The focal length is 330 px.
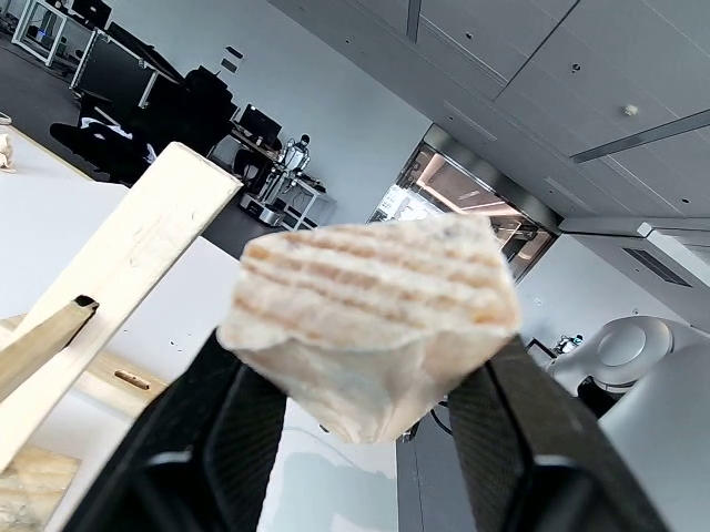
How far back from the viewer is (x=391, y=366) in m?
0.062

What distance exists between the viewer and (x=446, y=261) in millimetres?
65

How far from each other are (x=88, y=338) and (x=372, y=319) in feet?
0.563

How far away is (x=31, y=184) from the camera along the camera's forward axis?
0.499 m

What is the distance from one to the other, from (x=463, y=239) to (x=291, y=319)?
37mm

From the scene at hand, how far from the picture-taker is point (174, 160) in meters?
0.174

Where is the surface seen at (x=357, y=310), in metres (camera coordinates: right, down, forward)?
(-0.001, 0.004, 0.061)

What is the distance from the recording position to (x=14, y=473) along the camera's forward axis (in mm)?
190

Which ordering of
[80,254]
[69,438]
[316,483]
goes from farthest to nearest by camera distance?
[316,483]
[69,438]
[80,254]

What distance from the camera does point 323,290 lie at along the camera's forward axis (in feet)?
0.211

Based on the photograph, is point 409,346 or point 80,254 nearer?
point 409,346

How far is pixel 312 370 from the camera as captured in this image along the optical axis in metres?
0.065

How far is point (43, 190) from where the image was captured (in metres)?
0.508

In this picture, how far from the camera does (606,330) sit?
0.999 feet

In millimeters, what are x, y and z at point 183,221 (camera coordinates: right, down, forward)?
(-92, -35, 173)

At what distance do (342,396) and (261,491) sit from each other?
0.026 m

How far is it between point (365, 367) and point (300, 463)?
1.134ft

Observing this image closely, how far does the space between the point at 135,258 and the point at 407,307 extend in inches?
6.52

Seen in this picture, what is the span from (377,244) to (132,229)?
16.0 centimetres

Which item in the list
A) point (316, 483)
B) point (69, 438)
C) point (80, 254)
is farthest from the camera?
point (316, 483)

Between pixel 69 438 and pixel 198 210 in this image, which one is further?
pixel 69 438

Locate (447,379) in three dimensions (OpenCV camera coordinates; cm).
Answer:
(1.8, 1.8, 6.9)

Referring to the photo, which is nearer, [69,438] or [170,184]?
[170,184]
